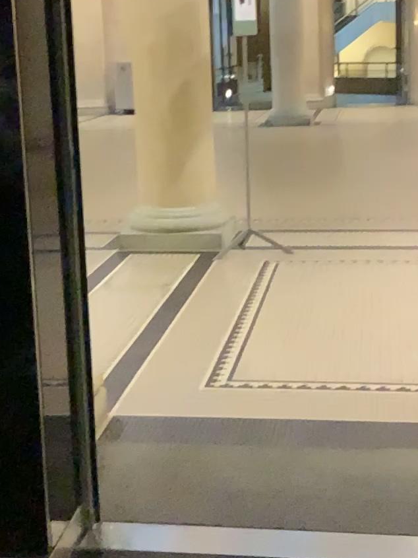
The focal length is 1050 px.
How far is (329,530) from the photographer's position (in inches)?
120

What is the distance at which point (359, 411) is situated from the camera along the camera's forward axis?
13.0 ft

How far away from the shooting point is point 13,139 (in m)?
2.59

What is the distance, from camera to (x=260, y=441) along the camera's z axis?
12.3ft

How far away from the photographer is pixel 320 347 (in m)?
4.68

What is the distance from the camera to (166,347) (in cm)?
476

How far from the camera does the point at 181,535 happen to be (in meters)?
3.05

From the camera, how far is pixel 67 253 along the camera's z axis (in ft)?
9.37

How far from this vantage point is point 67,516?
9.99 ft
